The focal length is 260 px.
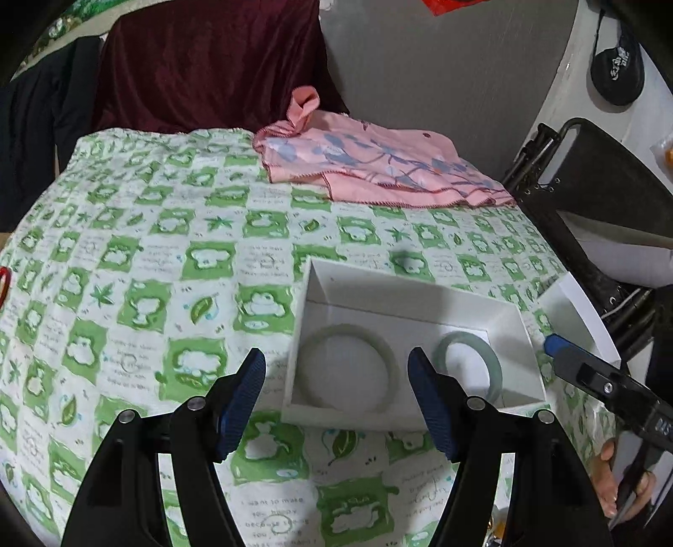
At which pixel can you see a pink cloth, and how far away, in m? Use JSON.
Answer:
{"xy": [379, 164], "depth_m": 0.365}

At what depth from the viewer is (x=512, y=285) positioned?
28.7cm

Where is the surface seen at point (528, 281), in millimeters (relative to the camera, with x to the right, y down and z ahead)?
(282, -7, 307)

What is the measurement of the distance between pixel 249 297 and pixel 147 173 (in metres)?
0.253

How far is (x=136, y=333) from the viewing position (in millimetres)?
137

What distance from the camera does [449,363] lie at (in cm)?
18.6

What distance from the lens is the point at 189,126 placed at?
1.127 ft

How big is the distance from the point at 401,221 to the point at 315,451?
26.2cm

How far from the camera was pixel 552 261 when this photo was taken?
0.384 m

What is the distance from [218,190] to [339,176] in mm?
143

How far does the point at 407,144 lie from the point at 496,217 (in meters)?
0.285

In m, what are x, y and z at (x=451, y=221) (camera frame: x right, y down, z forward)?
(0.164, -0.093, 0.339)

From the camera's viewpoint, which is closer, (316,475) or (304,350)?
(316,475)

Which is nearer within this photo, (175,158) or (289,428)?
(289,428)

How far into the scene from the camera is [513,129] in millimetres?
600

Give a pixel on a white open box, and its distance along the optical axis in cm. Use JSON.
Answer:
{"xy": [400, 290], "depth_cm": 18.1}

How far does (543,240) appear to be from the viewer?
0.440 meters

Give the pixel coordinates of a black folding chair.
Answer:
[610, 189]

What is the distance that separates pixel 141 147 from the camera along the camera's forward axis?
0.926 ft

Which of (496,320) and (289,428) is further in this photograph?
(496,320)
